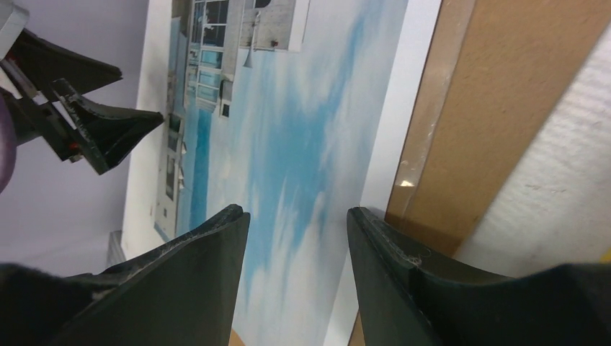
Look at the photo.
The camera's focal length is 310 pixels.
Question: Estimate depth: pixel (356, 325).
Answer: 15.4 cm

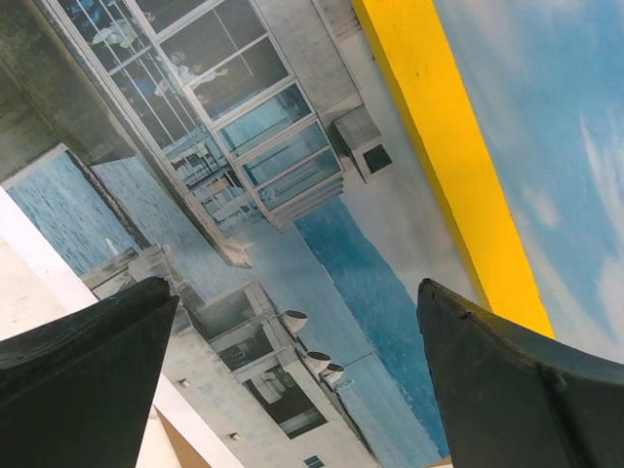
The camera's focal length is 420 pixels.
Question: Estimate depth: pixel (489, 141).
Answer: 17.4 cm

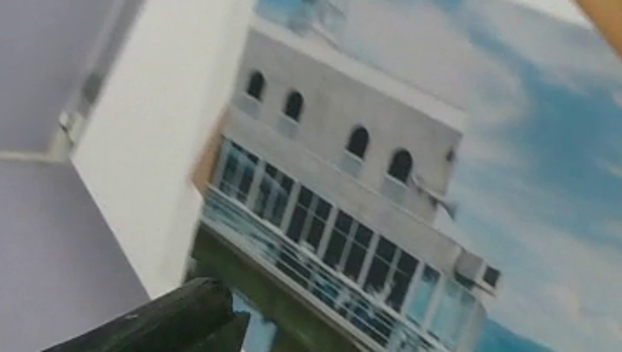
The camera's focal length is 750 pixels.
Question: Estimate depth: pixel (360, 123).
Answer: 44.6 cm

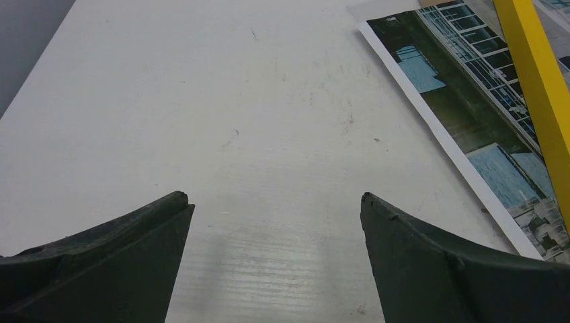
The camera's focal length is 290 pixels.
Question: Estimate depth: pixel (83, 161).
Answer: 22.2 cm

